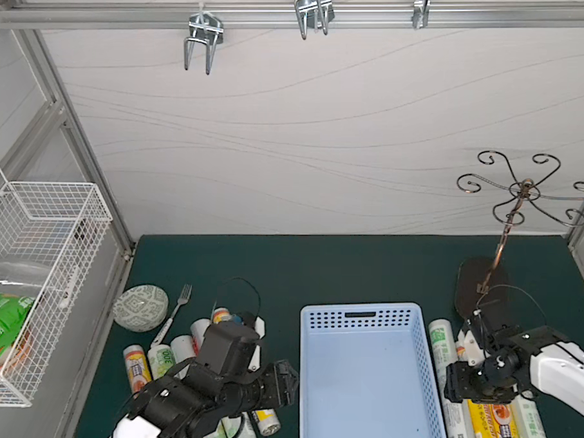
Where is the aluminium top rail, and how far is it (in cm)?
(306, 16), 77.1 cm
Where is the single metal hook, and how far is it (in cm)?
(420, 18), 79.4 cm
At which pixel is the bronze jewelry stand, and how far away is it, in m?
(482, 281), 1.096 m
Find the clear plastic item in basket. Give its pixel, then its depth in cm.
(15, 277), 63.7 cm
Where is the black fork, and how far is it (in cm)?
(187, 290), 111.4 cm
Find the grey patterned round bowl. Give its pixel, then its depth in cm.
(137, 308), 106.4 cm
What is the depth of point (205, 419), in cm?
53.1
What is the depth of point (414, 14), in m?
0.791
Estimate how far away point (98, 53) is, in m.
0.888
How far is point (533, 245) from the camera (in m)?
1.272
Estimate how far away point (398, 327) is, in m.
1.046
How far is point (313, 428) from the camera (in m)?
0.896
